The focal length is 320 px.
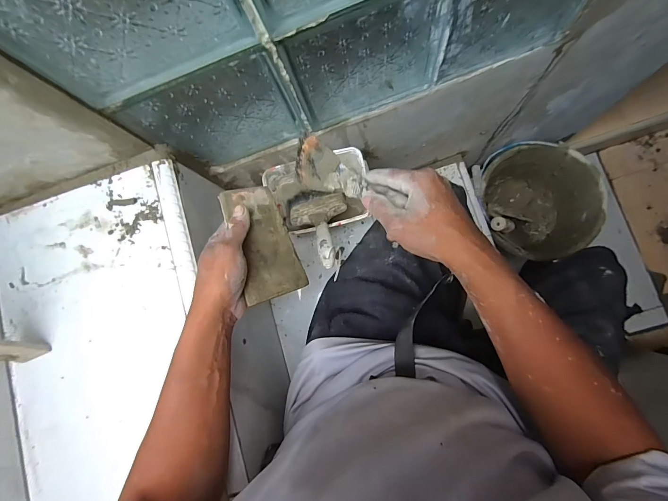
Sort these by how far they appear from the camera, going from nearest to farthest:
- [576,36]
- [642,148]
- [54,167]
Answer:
[54,167] < [576,36] < [642,148]

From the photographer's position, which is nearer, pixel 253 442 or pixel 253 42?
pixel 253 42

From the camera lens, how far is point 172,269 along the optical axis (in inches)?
15.33

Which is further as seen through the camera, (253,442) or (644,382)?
(644,382)

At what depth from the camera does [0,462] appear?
1.220 feet

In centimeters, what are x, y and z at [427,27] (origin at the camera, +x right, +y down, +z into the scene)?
(10.4, -24.9, 36.1)

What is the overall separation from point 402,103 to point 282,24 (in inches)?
9.58

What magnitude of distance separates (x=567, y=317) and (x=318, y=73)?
48.9 centimetres

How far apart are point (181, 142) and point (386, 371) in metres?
0.395

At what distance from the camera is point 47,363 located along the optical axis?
0.399 metres

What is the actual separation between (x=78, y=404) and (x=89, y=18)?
0.409 m

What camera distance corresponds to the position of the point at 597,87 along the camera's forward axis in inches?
26.14

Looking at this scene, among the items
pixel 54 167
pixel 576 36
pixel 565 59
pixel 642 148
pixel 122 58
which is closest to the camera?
pixel 122 58

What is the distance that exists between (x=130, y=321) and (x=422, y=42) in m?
0.485

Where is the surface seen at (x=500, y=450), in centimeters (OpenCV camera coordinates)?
(13.7, 16.5, 26.5)

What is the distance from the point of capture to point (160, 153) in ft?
1.334

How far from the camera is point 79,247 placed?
41.0 cm

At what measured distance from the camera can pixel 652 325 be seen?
1084 mm

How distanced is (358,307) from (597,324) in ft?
1.123

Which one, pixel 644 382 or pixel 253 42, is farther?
pixel 644 382

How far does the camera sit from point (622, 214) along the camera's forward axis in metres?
1.144

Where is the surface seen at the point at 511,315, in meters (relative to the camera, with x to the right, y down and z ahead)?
(0.159, 0.058, 0.288)

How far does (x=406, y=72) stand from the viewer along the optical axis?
0.426 metres
